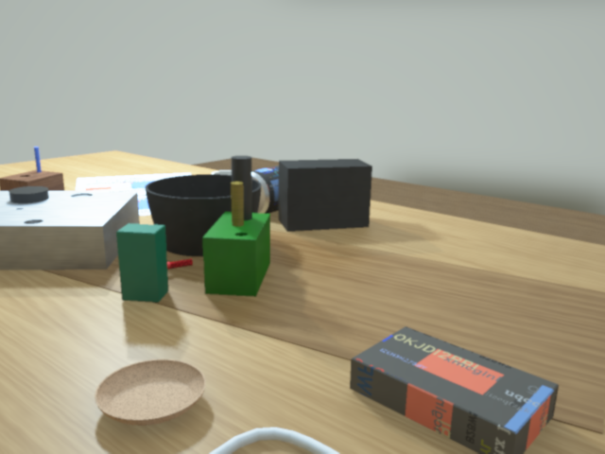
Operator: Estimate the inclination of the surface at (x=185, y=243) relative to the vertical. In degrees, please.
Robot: 15 deg
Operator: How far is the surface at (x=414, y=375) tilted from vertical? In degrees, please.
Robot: 90 deg
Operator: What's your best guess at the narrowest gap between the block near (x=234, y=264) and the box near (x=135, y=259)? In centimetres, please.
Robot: 3.6 centimeters
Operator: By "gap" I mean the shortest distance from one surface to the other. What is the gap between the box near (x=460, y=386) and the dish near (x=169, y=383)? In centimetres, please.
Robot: 9.8 centimeters
